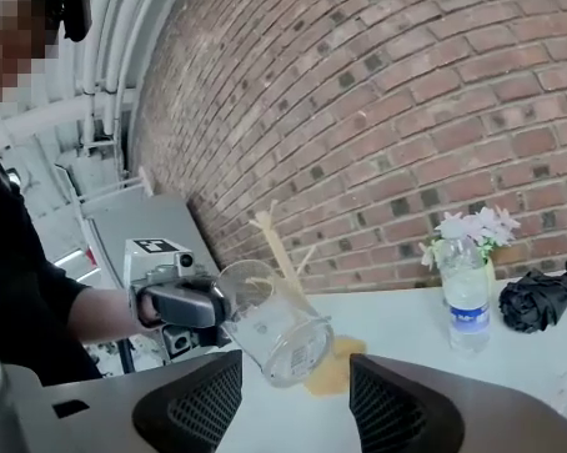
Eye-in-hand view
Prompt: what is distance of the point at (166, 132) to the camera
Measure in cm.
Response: approximately 109.2 cm

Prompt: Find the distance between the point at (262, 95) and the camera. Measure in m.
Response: approximately 0.594 m

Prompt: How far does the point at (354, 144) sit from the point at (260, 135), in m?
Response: approximately 0.336 m

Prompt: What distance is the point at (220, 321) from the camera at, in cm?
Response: approximately 13.2 cm

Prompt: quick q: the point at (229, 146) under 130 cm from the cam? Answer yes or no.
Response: yes

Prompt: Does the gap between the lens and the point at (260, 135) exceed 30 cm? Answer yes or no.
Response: yes

